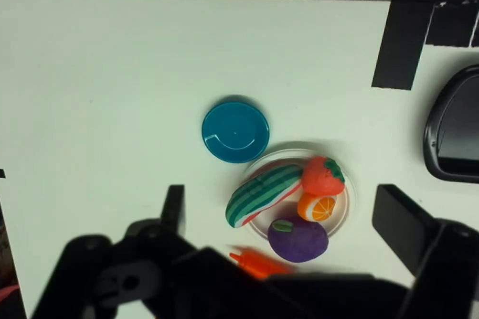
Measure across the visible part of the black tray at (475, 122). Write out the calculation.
True size ≈ 15.3 cm
Edge pixels: (468, 67), (468, 182)
Size in the image = 182 - 67 = 115 px
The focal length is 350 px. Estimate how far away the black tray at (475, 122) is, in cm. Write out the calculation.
Depth = focal length × true size / size in the image = 350 × 15.3 / 115 = 46.6 cm
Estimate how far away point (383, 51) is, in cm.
45.3
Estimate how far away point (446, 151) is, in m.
0.479
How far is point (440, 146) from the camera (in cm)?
47.5
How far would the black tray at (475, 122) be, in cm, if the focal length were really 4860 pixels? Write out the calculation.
Depth = focal length × true size / size in the image = 4860 × 15.3 / 115 = 646.6 cm
